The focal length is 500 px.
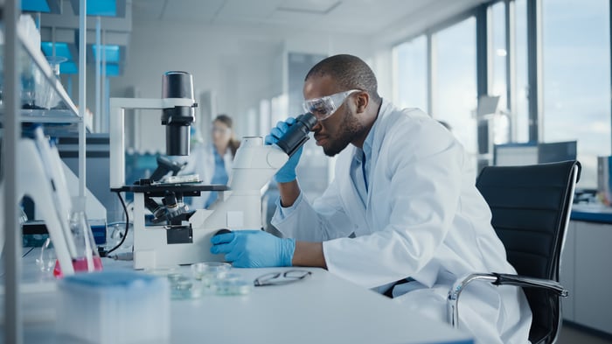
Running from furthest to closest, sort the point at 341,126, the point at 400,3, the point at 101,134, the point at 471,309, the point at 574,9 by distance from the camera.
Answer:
1. the point at 400,3
2. the point at 574,9
3. the point at 101,134
4. the point at 341,126
5. the point at 471,309

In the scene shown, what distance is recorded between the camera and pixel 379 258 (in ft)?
3.80

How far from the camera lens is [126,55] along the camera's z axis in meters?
4.70

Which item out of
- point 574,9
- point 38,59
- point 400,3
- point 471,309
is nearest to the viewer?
point 38,59

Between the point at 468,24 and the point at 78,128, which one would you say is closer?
the point at 78,128

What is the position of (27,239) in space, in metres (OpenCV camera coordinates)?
(-0.86, 0.21, 1.56)

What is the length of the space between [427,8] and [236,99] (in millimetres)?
2454

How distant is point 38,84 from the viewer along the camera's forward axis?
1143mm

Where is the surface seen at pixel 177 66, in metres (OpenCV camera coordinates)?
(-1.53, -1.25, 5.98)

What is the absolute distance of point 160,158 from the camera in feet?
7.16

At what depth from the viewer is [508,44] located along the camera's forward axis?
15.2 ft

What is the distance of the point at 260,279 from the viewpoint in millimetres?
1005

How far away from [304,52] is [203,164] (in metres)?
1.96

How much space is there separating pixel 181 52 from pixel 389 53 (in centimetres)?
269

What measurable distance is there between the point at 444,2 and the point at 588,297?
11.3 ft

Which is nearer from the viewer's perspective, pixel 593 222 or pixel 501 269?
pixel 501 269

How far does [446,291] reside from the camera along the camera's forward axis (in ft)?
4.37

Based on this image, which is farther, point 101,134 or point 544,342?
point 101,134

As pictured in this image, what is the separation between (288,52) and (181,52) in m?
1.27

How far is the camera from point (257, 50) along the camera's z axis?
6309 millimetres

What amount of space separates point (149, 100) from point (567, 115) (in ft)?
12.4

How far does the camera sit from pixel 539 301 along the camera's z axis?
136 cm

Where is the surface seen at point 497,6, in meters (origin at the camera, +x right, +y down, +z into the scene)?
(1.87, -1.61, 4.92)
